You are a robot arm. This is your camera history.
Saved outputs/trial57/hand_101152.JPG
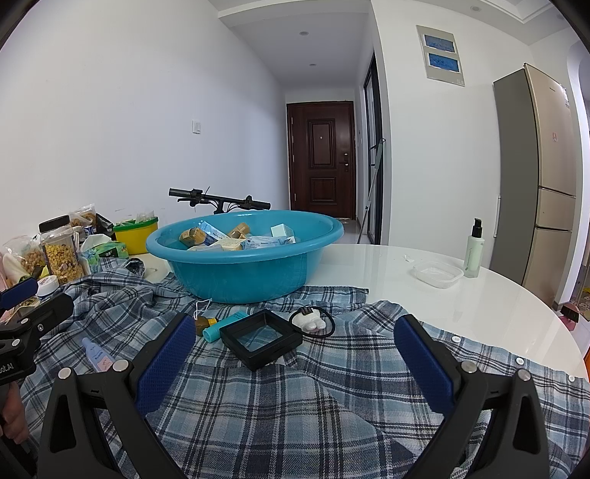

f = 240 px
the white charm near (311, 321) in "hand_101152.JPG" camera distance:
0.260 metres
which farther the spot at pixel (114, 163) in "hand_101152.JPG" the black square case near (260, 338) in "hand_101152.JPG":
the spot at pixel (114, 163) in "hand_101152.JPG"
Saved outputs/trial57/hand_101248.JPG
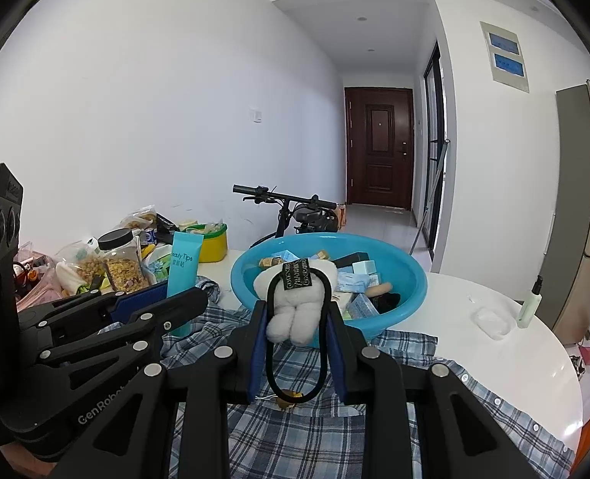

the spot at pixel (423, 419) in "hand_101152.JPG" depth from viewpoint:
0.131 metres
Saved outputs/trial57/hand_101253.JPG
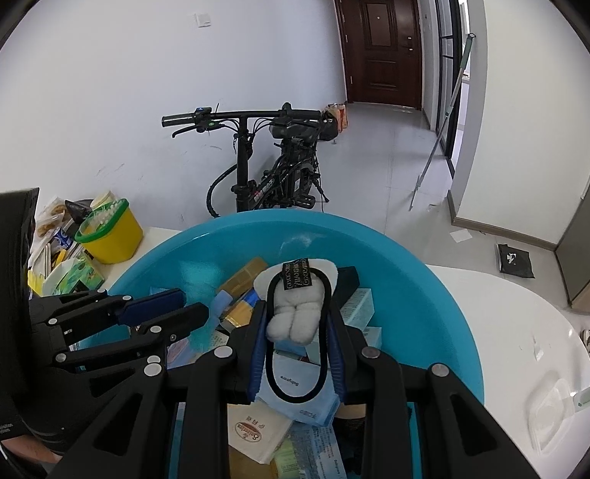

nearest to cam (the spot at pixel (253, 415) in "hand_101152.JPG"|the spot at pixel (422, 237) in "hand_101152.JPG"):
the spot at pixel (253, 415) in "hand_101152.JPG"
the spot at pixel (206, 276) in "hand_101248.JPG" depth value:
0.588 metres
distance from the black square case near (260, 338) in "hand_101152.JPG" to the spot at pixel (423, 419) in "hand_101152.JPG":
0.198 metres
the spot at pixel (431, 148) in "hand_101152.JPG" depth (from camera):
1.350 metres
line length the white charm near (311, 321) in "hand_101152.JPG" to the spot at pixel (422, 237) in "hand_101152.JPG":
1.582 metres
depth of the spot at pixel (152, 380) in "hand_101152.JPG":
0.061 metres
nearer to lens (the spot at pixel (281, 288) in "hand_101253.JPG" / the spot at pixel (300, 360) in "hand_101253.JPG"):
the spot at pixel (281, 288) in "hand_101253.JPG"
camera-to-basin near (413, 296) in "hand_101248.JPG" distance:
0.309 metres
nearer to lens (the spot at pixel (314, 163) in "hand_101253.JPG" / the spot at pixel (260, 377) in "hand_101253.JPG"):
the spot at pixel (260, 377) in "hand_101253.JPG"
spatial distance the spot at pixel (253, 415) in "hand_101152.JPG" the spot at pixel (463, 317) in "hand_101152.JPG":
0.300 metres
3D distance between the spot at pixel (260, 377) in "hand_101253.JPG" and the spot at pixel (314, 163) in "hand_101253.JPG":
1.459 metres
